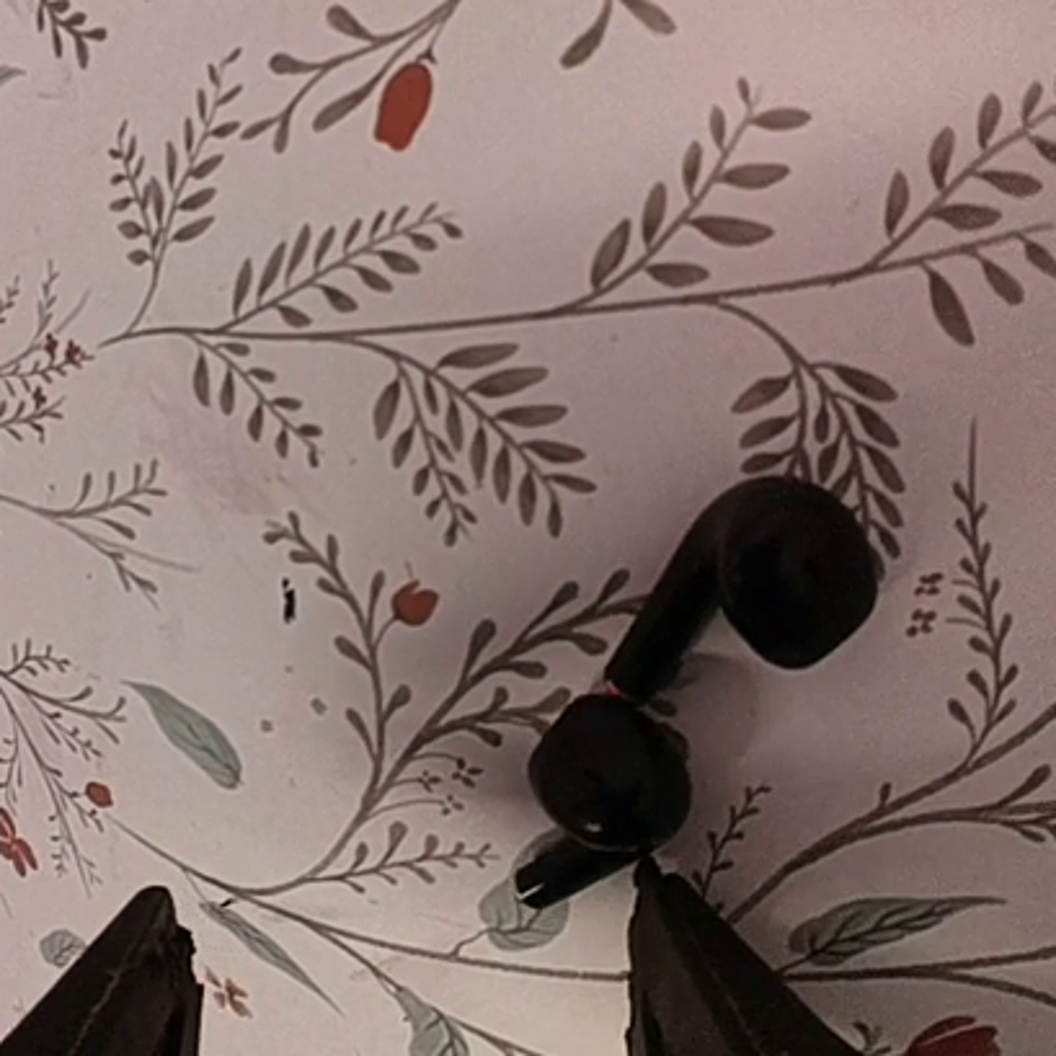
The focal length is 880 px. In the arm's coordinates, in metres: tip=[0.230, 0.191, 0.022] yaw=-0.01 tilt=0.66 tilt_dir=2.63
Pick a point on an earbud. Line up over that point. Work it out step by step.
Earbud: pixel (775, 556)
Where the gripper would land: (480, 861)
Offset right in the picture ≈ 0.036 m
Offset up in the picture ≈ 0.047 m
Picture right, in the arm's axes = (cos(yaw), sin(yaw)) = (cos(-0.01), sin(-0.01)) = (1.000, -0.010)
Picture up, in the arm's axes = (-sin(yaw), cos(yaw)) = (0.010, 1.000)
Move = offset right × picture right + offset up × picture up = 0.036 × (1.000, -0.010) + 0.047 × (0.010, 1.000) = (0.036, 0.047) m
Target = tip + move = (0.230, 0.191) + (0.036, 0.047) = (0.266, 0.238) m
Length of the move = √(0.036² + 0.047²) = 0.059 m
Lined up before the move (within 0.02 m)? 0.059 ≥ 0.02, so no
